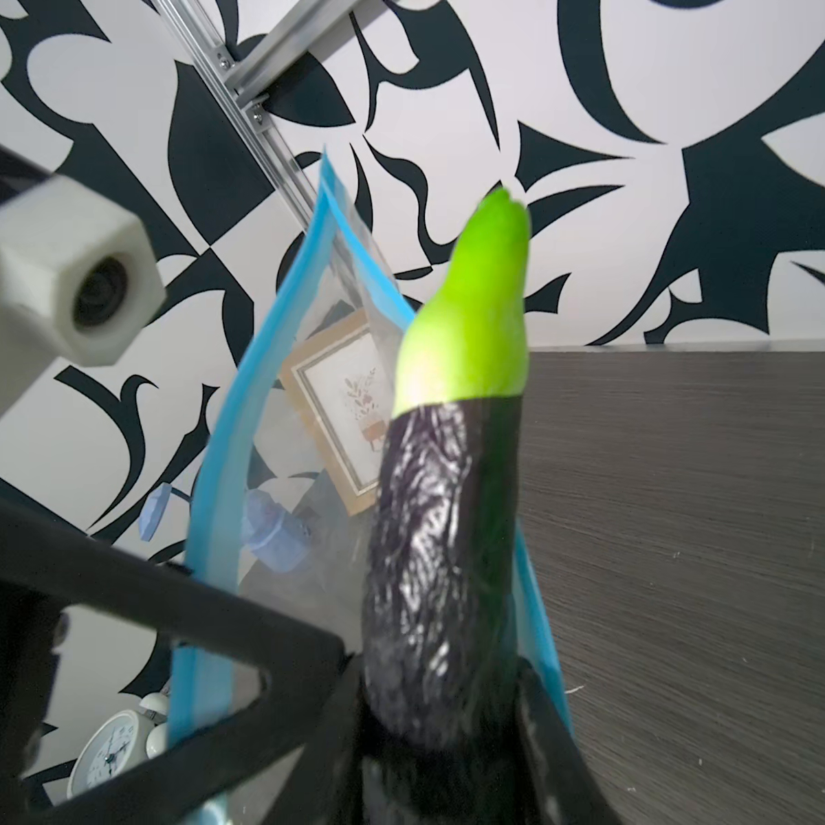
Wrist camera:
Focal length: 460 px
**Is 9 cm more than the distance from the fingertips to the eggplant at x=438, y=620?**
yes

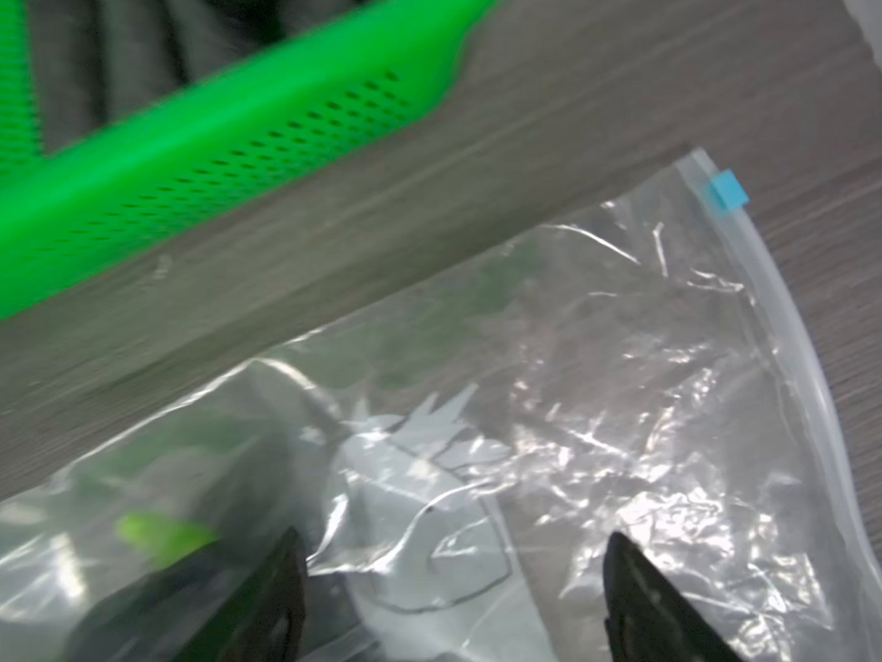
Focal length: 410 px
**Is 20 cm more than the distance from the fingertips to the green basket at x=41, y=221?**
yes

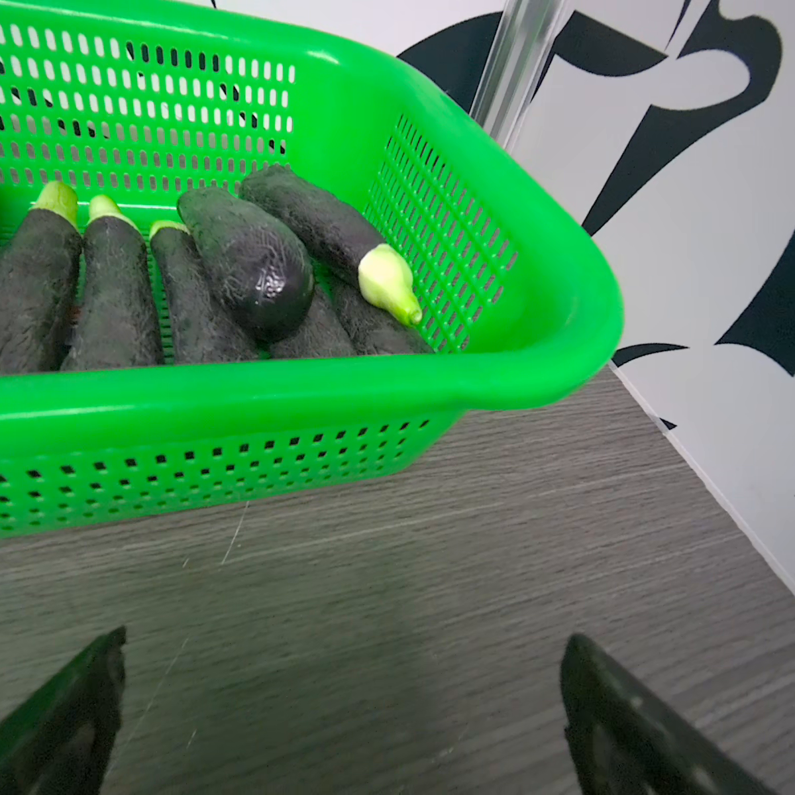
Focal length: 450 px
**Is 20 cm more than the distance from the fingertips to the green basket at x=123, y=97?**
no

